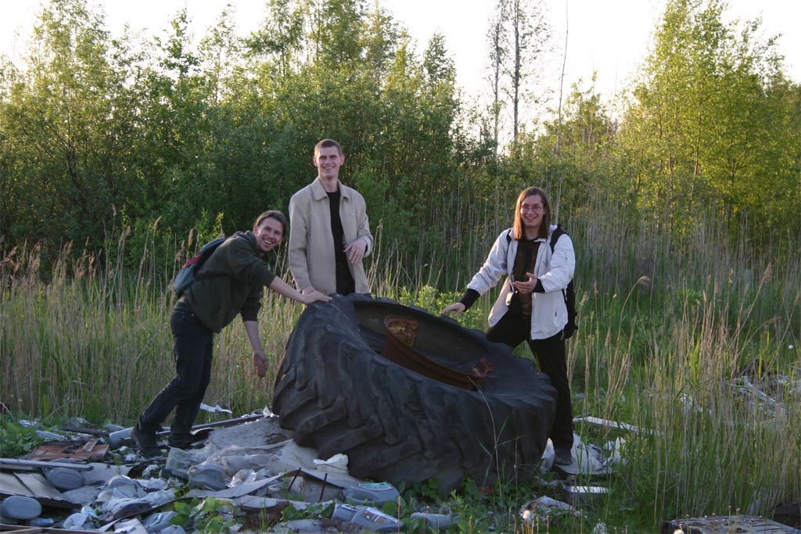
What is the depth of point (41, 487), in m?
4.188
